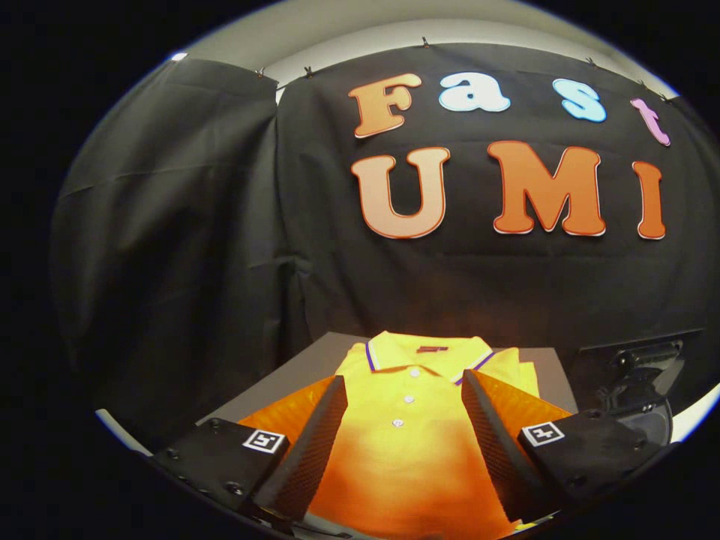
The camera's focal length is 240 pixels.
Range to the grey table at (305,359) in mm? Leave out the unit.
401

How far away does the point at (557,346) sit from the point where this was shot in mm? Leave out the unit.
558

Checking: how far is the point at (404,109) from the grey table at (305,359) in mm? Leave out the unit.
875

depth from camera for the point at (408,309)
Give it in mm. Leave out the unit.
794

